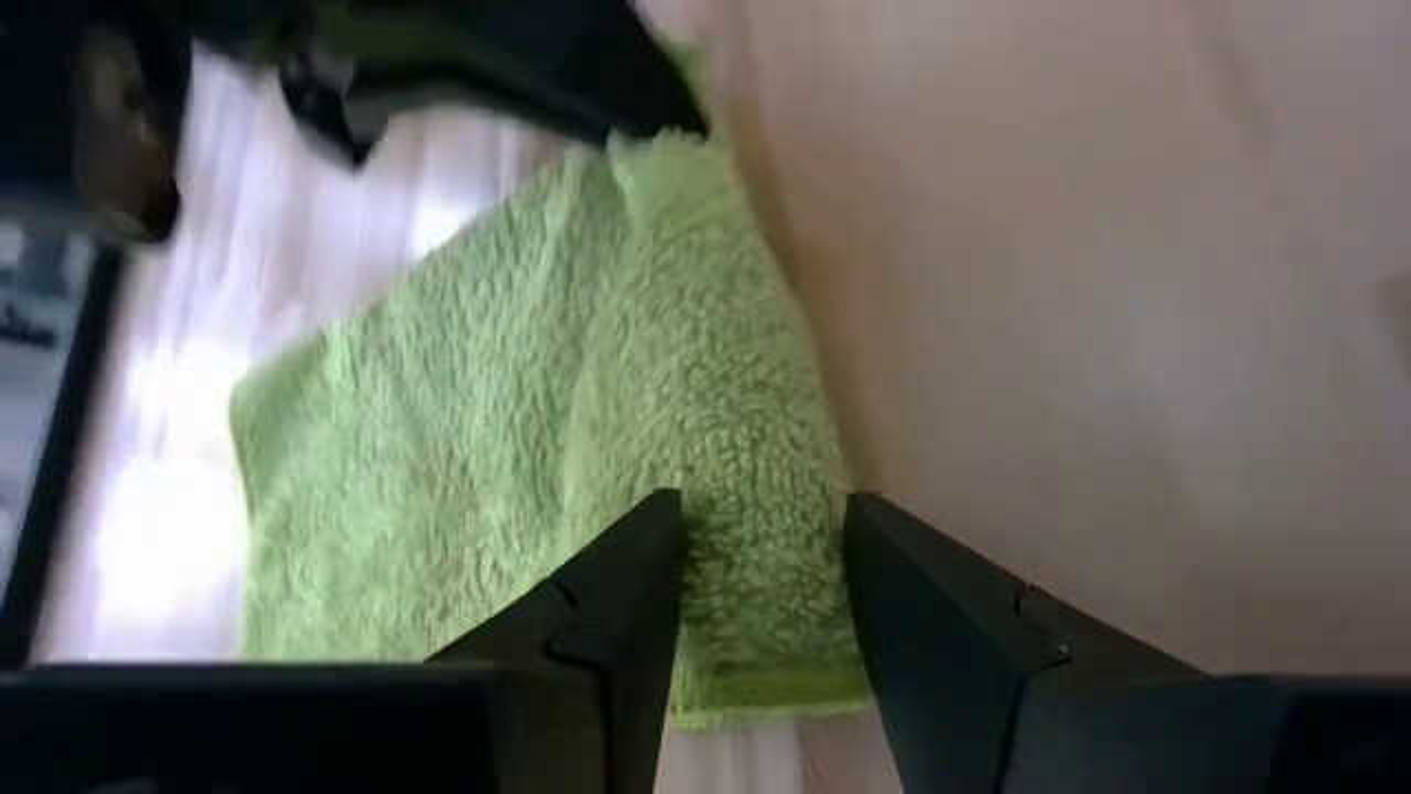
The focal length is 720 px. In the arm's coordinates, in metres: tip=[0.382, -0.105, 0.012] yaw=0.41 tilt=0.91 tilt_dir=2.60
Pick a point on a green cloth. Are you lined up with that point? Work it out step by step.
Green cloth: at (472, 475)
Spot straight below the gripper: (777, 528)
Offset right in the image ~ -0.087 m
Offset up in the image ~ 0.023 m
Image right, in the arm's axes = (cos(yaw), sin(yaw)) = (cos(0.41), sin(0.41)) = (0.917, 0.399)
Image up, in the arm's axes = (-sin(yaw), cos(yaw)) = (-0.399, 0.917)
Move = offset right * image right + offset up * image up = -0.087 * (0.917, 0.399) + 0.023 * (-0.399, 0.917) = (-0.089, -0.014) m
Goal = tip + move = (0.382, -0.105) + (-0.089, -0.014) = (0.293, -0.119) m
Length of the move = sqrt((-0.089)**2 + (-0.014)**2) = 0.090 m
Lined up (within 0.02 m)? 0.090 >= 0.02, so no
